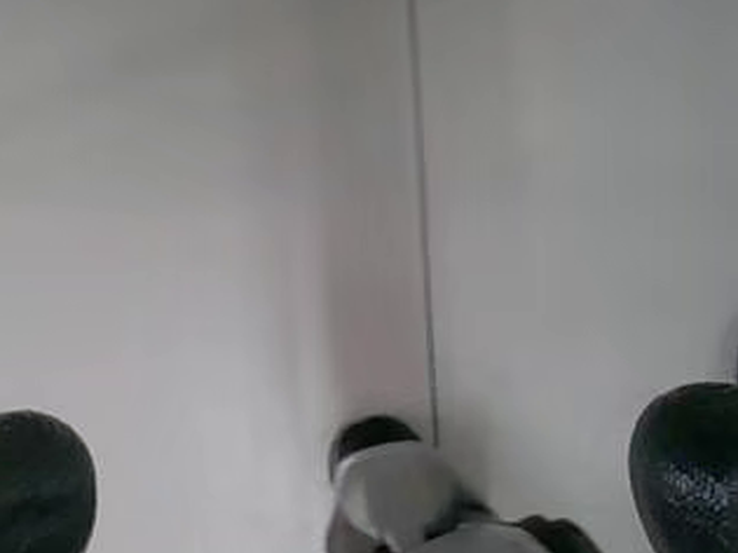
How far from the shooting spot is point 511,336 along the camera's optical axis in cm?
60.1

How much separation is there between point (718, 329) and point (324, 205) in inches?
10.03

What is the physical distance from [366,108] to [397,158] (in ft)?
0.117

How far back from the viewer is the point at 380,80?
23.60 inches

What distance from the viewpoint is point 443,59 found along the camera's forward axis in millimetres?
600

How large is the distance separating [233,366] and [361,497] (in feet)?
0.567

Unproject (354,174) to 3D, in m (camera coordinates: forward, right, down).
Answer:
(0.600, -0.010, -0.062)

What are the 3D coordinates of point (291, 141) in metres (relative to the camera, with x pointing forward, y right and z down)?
(0.600, -0.049, -0.083)

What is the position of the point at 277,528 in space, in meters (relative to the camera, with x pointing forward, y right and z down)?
(0.594, -0.058, 0.161)

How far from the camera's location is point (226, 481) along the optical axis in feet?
1.953

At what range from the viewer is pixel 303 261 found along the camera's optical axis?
1.967ft

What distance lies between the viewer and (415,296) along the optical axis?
0.601 m

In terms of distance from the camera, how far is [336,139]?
1.968ft

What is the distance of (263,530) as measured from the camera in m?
0.593

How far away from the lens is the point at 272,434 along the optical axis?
0.596 metres
